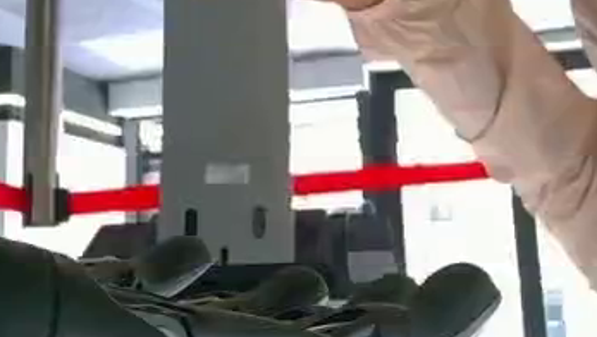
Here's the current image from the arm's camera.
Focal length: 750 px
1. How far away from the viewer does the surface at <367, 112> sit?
3.34 m.
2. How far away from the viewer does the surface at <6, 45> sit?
2.87 m.
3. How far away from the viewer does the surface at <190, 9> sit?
1.13 m.
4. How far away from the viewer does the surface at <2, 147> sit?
2.83 m.
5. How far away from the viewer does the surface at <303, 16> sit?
2.77 m.
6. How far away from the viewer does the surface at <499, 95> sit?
0.67 m.
